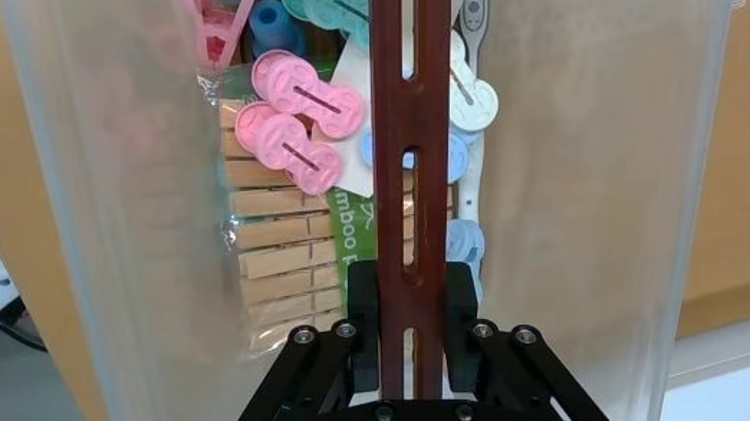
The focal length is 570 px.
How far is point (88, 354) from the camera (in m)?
0.348
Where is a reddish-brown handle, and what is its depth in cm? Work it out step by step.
Location: (410, 107)
Opposite edges: (375, 137), (446, 137)
Span in the image = 446 - 375 = 71 px
Real span ≈ 1.9 cm
Depth = focal length × real span / span in the image = 570 × 1.9 / 71 = 15.3 cm
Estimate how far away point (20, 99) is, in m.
0.297
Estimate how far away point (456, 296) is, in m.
0.161
